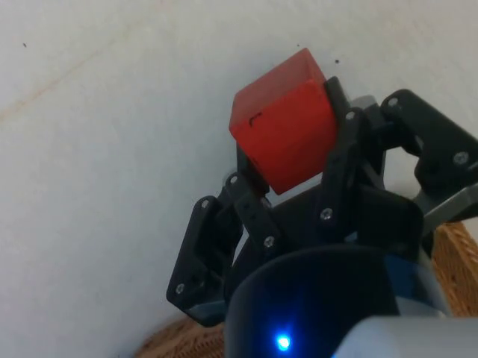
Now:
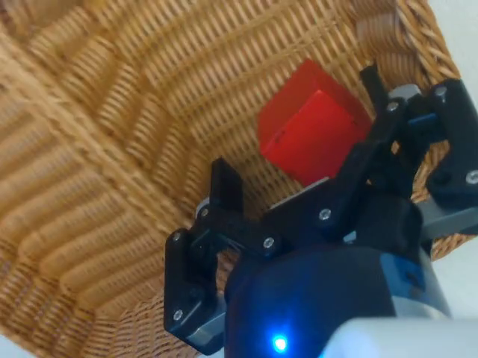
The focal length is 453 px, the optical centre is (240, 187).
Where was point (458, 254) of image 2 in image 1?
out of view
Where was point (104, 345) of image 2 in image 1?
out of view
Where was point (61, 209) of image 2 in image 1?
out of view
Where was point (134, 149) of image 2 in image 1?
out of view
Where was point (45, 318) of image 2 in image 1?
out of view
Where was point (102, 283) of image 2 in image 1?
out of view
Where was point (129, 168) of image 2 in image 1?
out of view
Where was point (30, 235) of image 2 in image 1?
out of view
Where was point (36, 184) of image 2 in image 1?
out of view
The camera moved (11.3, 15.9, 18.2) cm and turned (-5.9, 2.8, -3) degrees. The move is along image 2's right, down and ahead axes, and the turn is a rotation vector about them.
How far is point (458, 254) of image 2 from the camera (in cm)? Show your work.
Match in image 1: out of view, so can't triangulate
Depth by eye ≈ 38.7 cm
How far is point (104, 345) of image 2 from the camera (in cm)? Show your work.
Match in image 1: out of view, so can't triangulate
Depth by eye ≈ 43.4 cm
